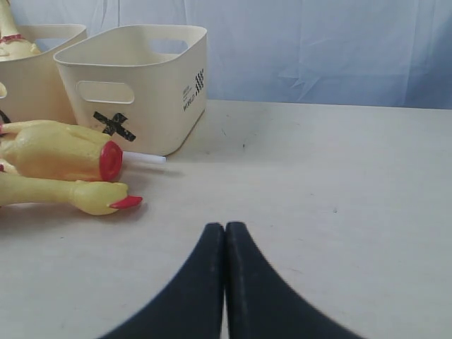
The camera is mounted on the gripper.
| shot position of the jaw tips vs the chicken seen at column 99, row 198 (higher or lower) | lower |
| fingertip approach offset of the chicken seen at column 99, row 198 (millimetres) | 246 |
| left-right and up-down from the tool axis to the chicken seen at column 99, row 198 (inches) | left 5.3, down 4.3 |
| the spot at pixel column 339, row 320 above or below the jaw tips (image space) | below |
